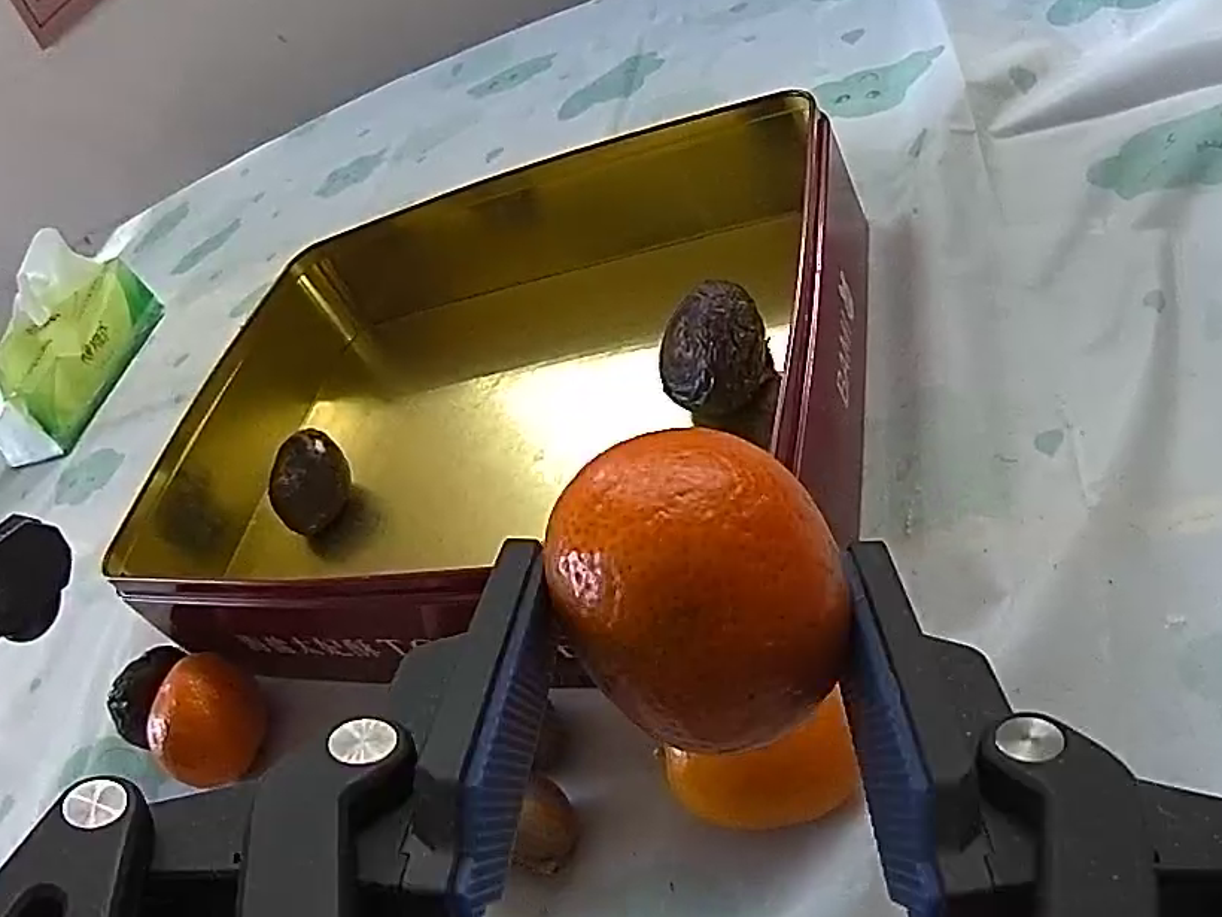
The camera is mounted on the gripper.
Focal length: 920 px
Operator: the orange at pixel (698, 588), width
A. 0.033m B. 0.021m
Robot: A
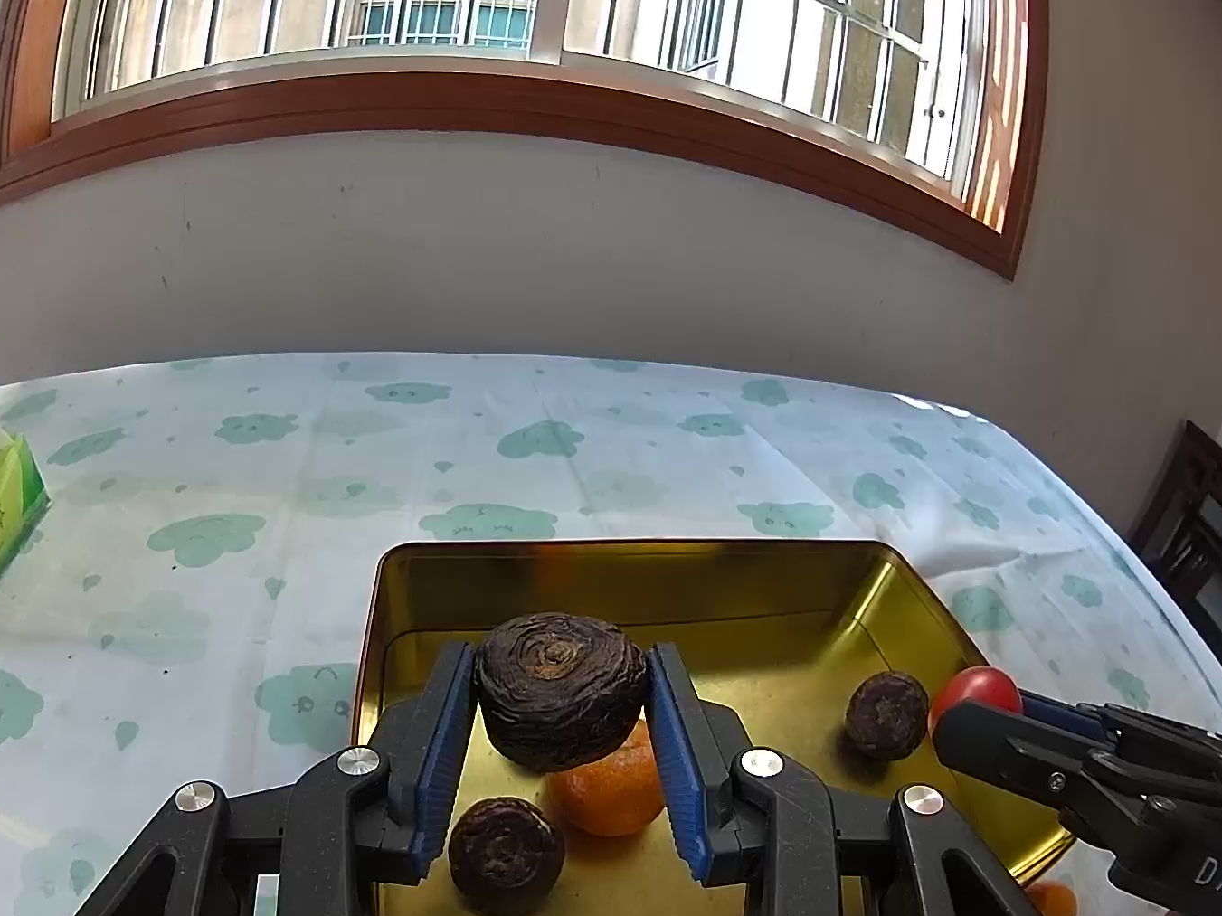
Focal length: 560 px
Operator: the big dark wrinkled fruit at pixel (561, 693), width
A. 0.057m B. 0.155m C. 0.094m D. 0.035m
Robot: D
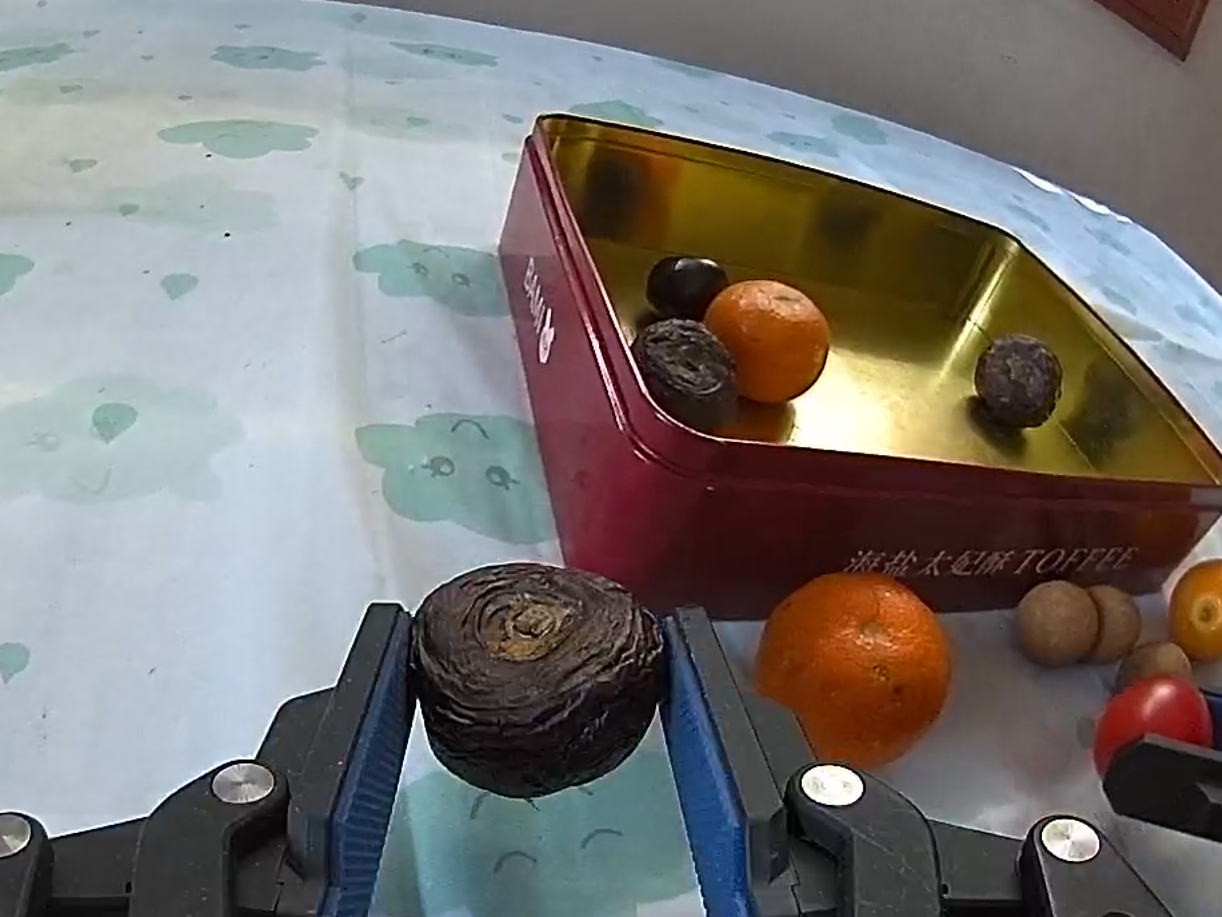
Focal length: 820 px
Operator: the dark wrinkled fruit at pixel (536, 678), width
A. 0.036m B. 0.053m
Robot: A
